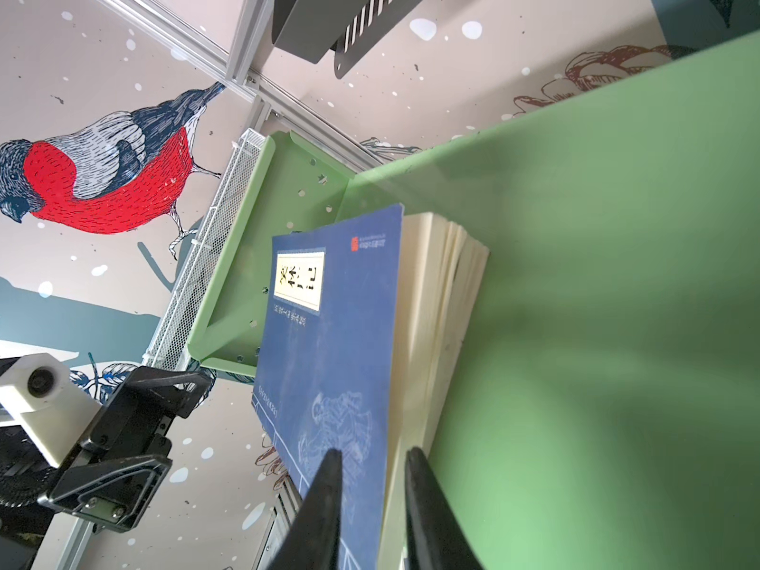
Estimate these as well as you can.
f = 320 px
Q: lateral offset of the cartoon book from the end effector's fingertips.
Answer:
Right: 3 mm.
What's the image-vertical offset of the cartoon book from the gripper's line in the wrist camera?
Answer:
Up: 28 mm.
